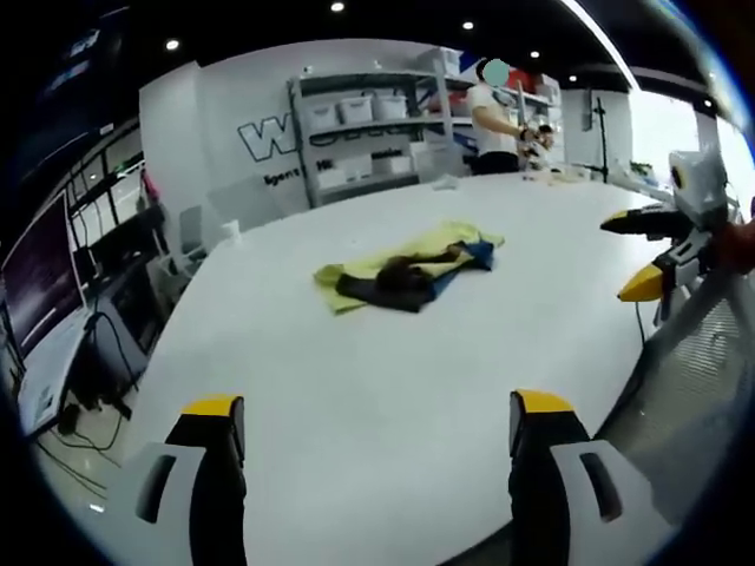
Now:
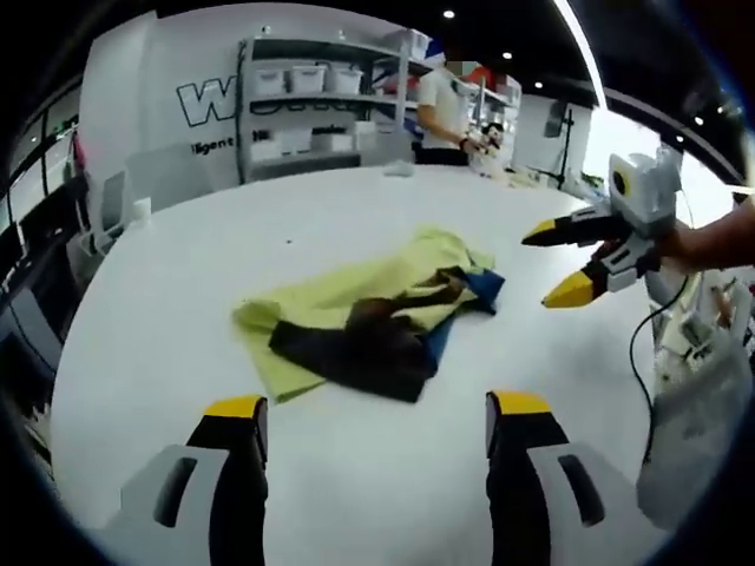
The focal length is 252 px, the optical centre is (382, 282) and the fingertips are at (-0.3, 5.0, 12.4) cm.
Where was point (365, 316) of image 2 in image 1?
[390, 266]
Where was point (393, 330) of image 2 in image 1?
[407, 273]
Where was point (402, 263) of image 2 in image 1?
[424, 241]
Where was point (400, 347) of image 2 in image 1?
[410, 281]
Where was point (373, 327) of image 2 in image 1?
[395, 271]
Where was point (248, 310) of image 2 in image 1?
[323, 272]
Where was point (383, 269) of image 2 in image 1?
[410, 245]
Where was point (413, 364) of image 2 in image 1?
[417, 291]
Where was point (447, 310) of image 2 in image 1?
[450, 266]
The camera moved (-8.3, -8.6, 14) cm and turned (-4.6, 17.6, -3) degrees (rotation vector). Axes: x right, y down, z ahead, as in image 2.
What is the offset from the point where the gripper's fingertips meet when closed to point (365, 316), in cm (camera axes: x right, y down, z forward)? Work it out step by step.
Match in image 1: (390, 266)
Lens distortion: small
Without the rotation = (390, 266) rotated by (4.6, -17.6, 3) degrees = (312, 243)
Disparity in y = 243 − 316 = -73 px
Pixels from centre = 243 − 282 = -39 px
Depth = (focal length × move down − pixels from centre × move ahead) ÷ disparity = (252 × (-8.6) − (-39) × 14) ÷ (-73) = (-2167.2 − (-546)) ÷ (-73) = -1621.2 ÷ (-73) = 22.2 cm
Right of the camera = (x − centre x) × depth ÷ focal length = (365 − 382) × 22.2 ÷ 252 = -1.5 cm
Down from the camera = (y − centre y) × depth ÷ focal length = (316 − 282) × 22.2 ÷ 252 = 3.0 cm
Offset = (right, down, depth) − fingertips = (-1.5, 3.0, 22.2) − (-0.3, 5.0, 12.4) = (-1.2, -2.0, 9.8) cm
If I closed now, would that point be between the fingertips? no
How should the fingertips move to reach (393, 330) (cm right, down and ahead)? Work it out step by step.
Match in image 1: (407, 273)
Lens distortion: small
Without the rotation = (407, 273) rotated by (4.6, -17.6, 3) degrees = (330, 251)
Disparity in y = 251 − 330 = -79 px
Pixels from centre = 251 − 282 = -31 px
Depth = (focal length × move down − pixels from centre × move ahead) ÷ disparity = (252 × (-8.6) − (-31) × 14) ÷ (-79) = (-2167.2 − (-434)) ÷ (-79) = -1733.2 ÷ (-79) = 21.9 cm
Right of the camera = (x − centre x) × depth ÷ focal length = (393 − 382) × 21.9 ÷ 252 = 1.0 cm
Down from the camera = (y − centre y) × depth ÷ focal length = (330 − 282) × 21.9 ÷ 252 = 4.2 cm
Offset = (right, down, depth) − fingertips = (1.0, 4.2, 21.9) − (-0.3, 5.0, 12.4) = (1.3, -0.8, 9.5) cm
If I closed now, would that point be between the fingertips? no
